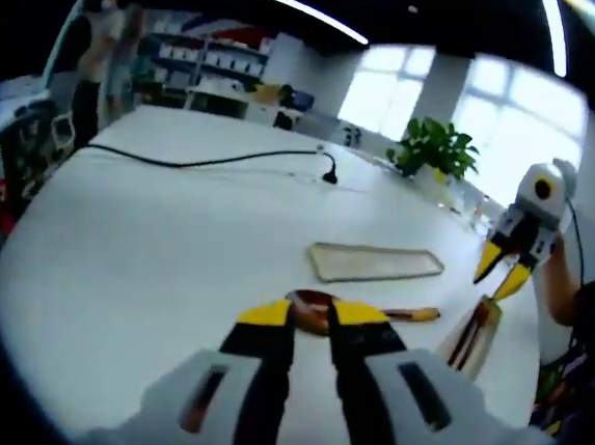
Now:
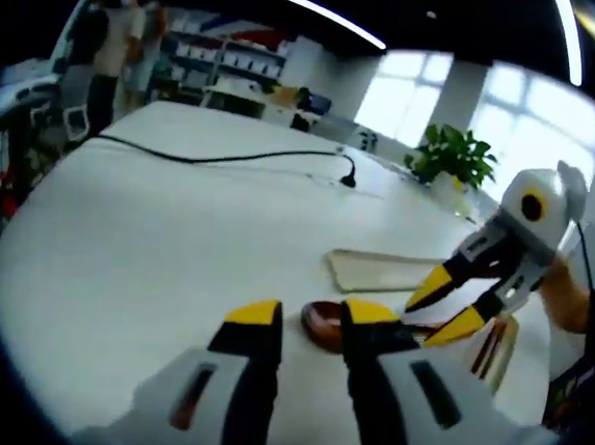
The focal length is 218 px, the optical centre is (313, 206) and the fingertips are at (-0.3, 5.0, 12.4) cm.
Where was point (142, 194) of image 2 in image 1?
[136, 200]
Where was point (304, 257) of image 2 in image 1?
[287, 252]
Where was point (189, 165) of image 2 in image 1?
[177, 169]
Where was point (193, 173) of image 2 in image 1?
[181, 177]
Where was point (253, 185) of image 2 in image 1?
[238, 186]
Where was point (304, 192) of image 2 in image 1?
[287, 190]
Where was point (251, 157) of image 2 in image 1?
[236, 158]
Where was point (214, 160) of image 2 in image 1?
[200, 163]
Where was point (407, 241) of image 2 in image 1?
[389, 233]
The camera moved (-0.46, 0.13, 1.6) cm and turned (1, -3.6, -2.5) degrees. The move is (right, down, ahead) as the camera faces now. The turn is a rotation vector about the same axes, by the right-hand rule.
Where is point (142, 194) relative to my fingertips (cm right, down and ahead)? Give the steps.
Match in image 1: (136, 200)
Lens distortion: too large to triangulate
Depth ≈ 17.4 cm
Right of the camera ≈ -17.8 cm
Down from the camera ≈ -1.2 cm
From the fingertips = (right, down, depth) - fingertips = (-17.8, -1.2, 17.4) - (-0.3, 5.0, 12.4) = (-17.5, -6.2, 5.0) cm
If I closed now, would that point be between the fingertips? no
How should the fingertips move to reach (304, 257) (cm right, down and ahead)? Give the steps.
Match in image 1: (287, 252)
Lens distortion: small
Without the rotation = (287, 252) rotated by (-1, 3.6, 2.5) degrees = (299, 255)
Disparity in x = 299 - 304 = -5 px, too small to triangulate
Depth ≈ 20.2 cm
Right of the camera ≈ -0.8 cm
Down from the camera ≈ 4.9 cm
From the fingertips = (right, down, depth) - fingertips = (-0.8, 4.9, 20.2) - (-0.3, 5.0, 12.4) = (-0.5, -0.1, 7.8) cm
If I closed now, would that point be between the fingertips? no
